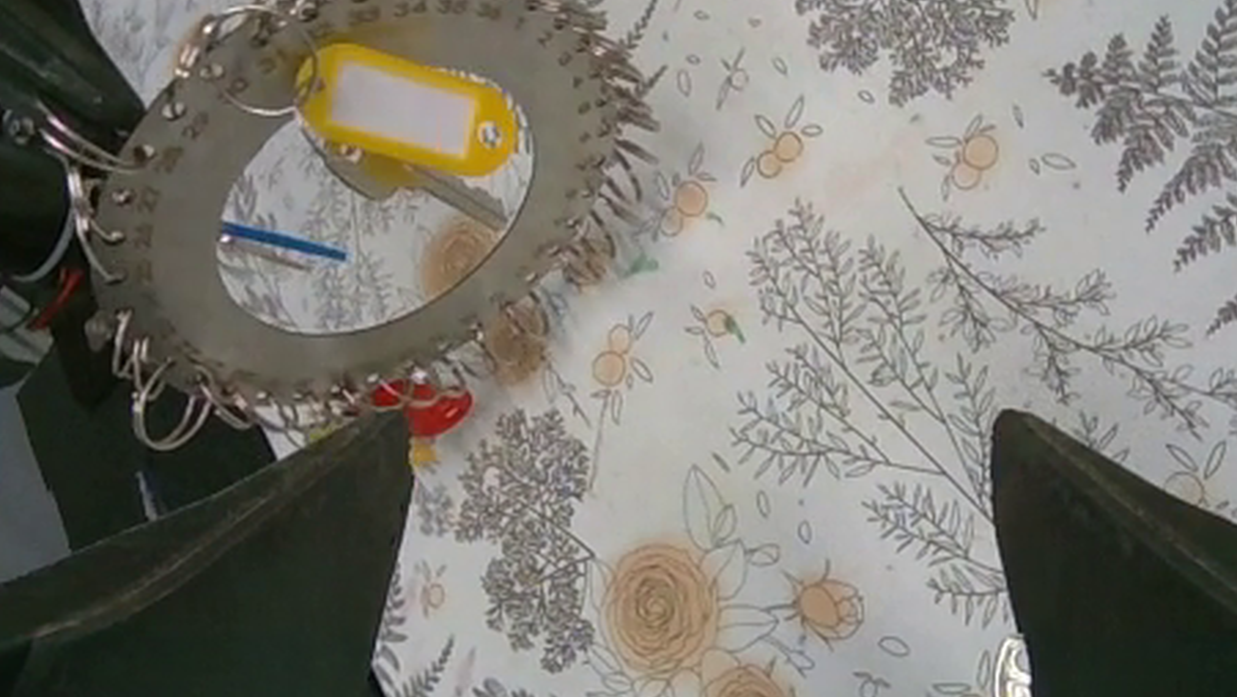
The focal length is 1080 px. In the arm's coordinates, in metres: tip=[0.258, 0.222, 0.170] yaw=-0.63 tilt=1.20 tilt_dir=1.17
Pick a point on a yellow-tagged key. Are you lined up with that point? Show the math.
Yellow-tagged key: at (399, 108)
Where the gripper would land, going straight down: (1003, 508)
Error right in the image ≈ -0.093 m
Error up in the image ≈ 0.081 m
Image right, in the arm's axes = (cos(yaw), sin(yaw)) = (cos(-0.63), sin(-0.63)) = (0.808, -0.589)
Image up, in the arm's axes = (-sin(yaw), cos(yaw)) = (0.589, 0.808)
Move = error right * image right + error up * image up = -0.093 * (0.808, -0.589) + 0.081 * (0.589, 0.808) = (-0.027, 0.120) m
Goal = tip + move = (0.258, 0.222) + (-0.027, 0.120) = (0.231, 0.342) m
Distance to move = sqrt((-0.027)^2 + 0.120^2) = 0.123 m
Lined up (within 0.02 m)? 0.123 >= 0.02, so no
